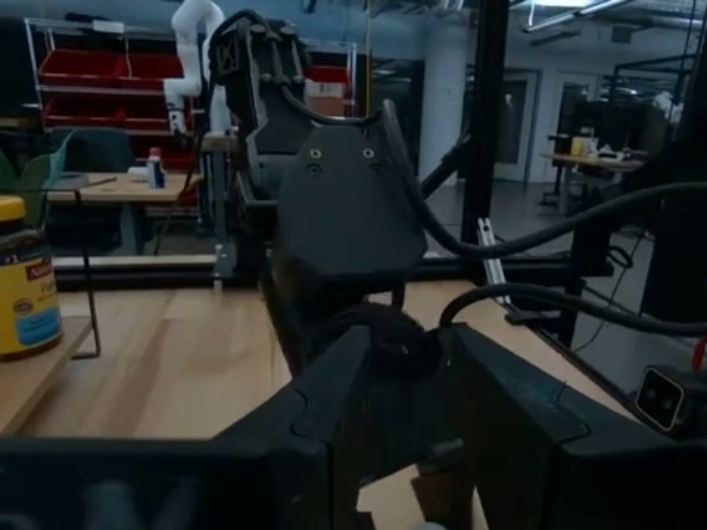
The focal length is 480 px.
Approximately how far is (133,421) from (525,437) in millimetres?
426

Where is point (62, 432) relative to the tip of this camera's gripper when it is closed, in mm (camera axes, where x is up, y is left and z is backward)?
(-118, 256, -293)

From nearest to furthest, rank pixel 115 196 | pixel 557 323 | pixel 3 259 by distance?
pixel 3 259 → pixel 557 323 → pixel 115 196

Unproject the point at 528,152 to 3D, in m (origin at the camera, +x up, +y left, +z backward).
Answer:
(1.166, -1.809, -4.857)

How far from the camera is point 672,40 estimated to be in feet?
15.01

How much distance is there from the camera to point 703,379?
16.63 inches

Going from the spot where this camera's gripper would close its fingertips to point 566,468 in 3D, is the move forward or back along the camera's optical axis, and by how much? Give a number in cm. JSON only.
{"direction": "back", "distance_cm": 5.3}

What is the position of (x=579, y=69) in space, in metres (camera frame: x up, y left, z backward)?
(1.962, -2.275, -4.678)

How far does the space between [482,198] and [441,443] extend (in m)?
0.62

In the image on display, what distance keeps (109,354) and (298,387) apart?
21.25 inches

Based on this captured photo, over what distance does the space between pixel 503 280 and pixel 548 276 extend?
13.5 centimetres

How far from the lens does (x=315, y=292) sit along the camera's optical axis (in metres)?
0.21

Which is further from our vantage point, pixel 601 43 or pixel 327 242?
pixel 601 43

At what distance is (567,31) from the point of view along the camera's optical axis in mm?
4609

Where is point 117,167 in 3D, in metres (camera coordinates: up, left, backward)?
(0.667, 1.610, -3.323)

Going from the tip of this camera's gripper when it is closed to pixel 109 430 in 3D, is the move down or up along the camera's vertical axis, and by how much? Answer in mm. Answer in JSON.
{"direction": "down", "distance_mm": 119}

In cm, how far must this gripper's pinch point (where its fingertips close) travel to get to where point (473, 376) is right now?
2.3

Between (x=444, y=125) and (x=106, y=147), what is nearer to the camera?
(x=106, y=147)

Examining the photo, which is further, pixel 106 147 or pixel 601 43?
pixel 601 43

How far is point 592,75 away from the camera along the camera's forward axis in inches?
184.43

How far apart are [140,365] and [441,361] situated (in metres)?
0.42

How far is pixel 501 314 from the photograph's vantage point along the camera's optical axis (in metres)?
0.68

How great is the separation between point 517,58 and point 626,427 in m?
5.28

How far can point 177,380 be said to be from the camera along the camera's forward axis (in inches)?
19.11

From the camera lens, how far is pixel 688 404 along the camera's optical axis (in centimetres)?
39.6

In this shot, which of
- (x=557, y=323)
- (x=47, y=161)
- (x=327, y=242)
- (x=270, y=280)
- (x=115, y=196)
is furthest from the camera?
(x=115, y=196)

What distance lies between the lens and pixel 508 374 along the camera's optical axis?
78 mm
